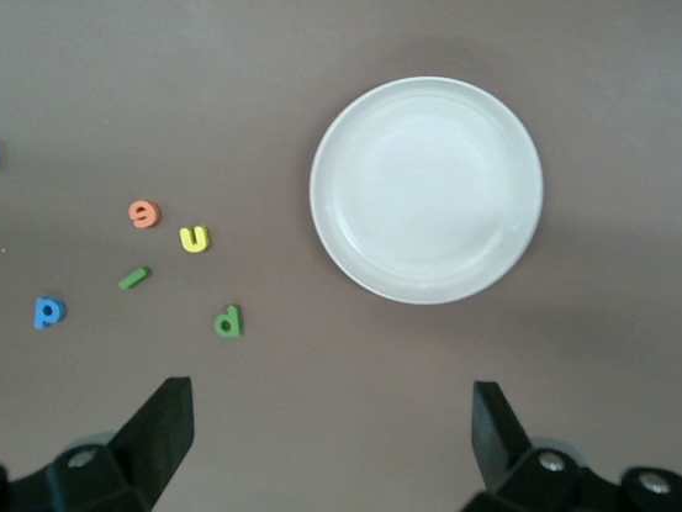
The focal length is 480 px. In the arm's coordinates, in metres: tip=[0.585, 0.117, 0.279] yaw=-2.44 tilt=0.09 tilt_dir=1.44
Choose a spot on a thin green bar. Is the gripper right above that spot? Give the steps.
Thin green bar: pixel (141, 272)
Where the gripper would land: (373, 229)
Gap right in the image ≈ -0.227 m
Gap up in the image ≈ -0.042 m
Image right, in the arm's axes = (cos(yaw), sin(yaw)) = (cos(-2.44), sin(-2.44)) = (-0.764, -0.645)
Image up, in the arm's axes = (-sin(yaw), cos(yaw)) = (0.645, -0.764)
Move = gap right · image right + gap up · image up = -0.227 · (-0.764, -0.645) + (-0.042) · (0.645, -0.764) = (0.146, 0.179) m
Goal = tip + move = (0.585, 0.117) + (0.146, 0.179) = (0.731, 0.296) m
Distance to move = √(0.146² + 0.179²) = 0.231 m
Lined up (within 0.02 m)? 0.231 ≥ 0.02, so no
